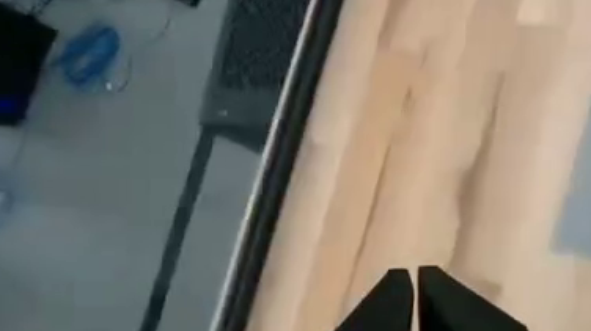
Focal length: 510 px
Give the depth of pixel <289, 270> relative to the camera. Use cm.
It's about 49.4 cm away.
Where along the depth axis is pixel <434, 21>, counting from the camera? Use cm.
46.9 cm or so.
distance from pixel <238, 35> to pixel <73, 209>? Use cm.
They're about 144.5 cm apart.
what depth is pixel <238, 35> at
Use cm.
92.0 cm or so.
